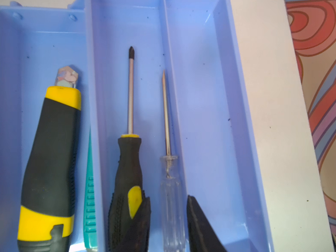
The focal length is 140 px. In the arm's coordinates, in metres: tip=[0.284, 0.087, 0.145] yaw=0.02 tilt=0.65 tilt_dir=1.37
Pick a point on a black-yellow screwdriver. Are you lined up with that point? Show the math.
Black-yellow screwdriver: pixel (129, 164)
Spot straight below the gripper: (160, 194)
Gap right in the picture ≈ -0.025 m
Gap up in the picture ≈ 0.024 m
Picture right, in the arm's axes = (cos(yaw), sin(yaw)) = (cos(0.02), sin(0.02)) = (1.000, 0.020)
Picture up, in the arm's axes = (-sin(yaw), cos(yaw)) = (-0.020, 1.000)
Move = gap right × picture right + gap up × picture up = -0.025 × (1.000, 0.020) + 0.024 × (-0.020, 1.000) = (-0.025, 0.024) m
Goal = tip + move = (0.284, 0.087) + (-0.025, 0.024) = (0.259, 0.111) m
Length of the move = √((-0.025)² + 0.024²) = 0.035 m
Lined up (within 0.02 m)? 0.035 ≥ 0.02, so no
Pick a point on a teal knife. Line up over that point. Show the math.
Teal knife: pixel (90, 206)
Spot straight below the gripper: (160, 194)
Gap right in the picture ≈ -0.059 m
Gap up in the picture ≈ -0.013 m
Picture right, in the arm's axes = (cos(yaw), sin(yaw)) = (cos(0.02), sin(0.02)) = (1.000, 0.020)
Picture up, in the arm's axes = (-sin(yaw), cos(yaw)) = (-0.020, 1.000)
Move = gap right × picture right + gap up × picture up = -0.059 × (1.000, 0.020) + (-0.013) × (-0.020, 1.000) = (-0.059, -0.014) m
Goal = tip + move = (0.284, 0.087) + (-0.059, -0.014) = (0.225, 0.073) m
Length of the move = √((-0.059)² + (-0.014)²) = 0.061 m
Lined up before the move (within 0.02 m)? 0.061 ≥ 0.02, so no
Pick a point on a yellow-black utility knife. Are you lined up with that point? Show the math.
Yellow-black utility knife: pixel (51, 161)
Spot straight below the gripper: (160, 194)
Gap right in the picture ≈ -0.093 m
Gap up in the picture ≈ 0.024 m
Picture right, in the arm's axes = (cos(yaw), sin(yaw)) = (cos(0.02), sin(0.02)) = (1.000, 0.020)
Picture up, in the arm's axes = (-sin(yaw), cos(yaw)) = (-0.020, 1.000)
Move = gap right × picture right + gap up × picture up = -0.093 × (1.000, 0.020) + 0.024 × (-0.020, 1.000) = (-0.093, 0.022) m
Goal = tip + move = (0.284, 0.087) + (-0.093, 0.022) = (0.191, 0.109) m
Length of the move = √((-0.093)² + 0.022²) = 0.096 m
Lined up (within 0.02 m)? 0.096 ≥ 0.02, so no
